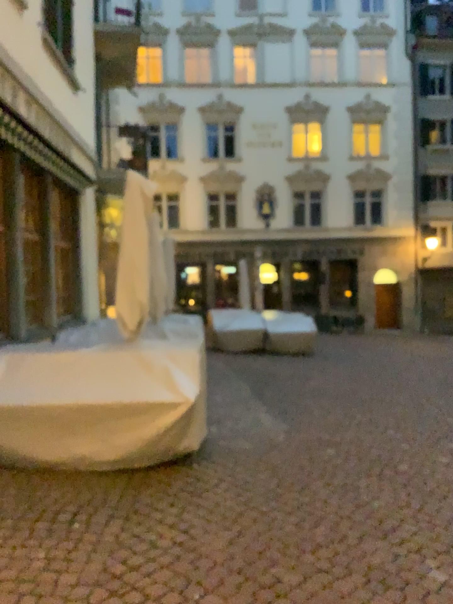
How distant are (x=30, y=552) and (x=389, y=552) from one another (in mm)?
1951

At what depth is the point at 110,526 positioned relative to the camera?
301 centimetres

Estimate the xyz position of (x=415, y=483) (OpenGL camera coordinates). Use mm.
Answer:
(1450, -1439, -3902)

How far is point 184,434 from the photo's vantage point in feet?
13.0

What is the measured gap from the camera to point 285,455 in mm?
4402

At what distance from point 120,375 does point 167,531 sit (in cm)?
136

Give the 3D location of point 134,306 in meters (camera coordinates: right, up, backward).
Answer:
(-0.78, -0.10, -4.39)

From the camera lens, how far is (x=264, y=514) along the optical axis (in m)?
3.25

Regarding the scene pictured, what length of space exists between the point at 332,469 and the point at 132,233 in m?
2.56

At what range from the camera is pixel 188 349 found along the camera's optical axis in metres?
4.27

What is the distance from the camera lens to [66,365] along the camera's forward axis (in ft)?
13.3

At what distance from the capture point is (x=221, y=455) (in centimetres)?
432

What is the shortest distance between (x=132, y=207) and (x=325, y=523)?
283cm

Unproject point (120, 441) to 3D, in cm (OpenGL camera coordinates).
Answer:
(-79, -109, -381)

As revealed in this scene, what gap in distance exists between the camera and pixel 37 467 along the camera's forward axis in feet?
12.7

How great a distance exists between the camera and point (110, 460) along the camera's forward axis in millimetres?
3816
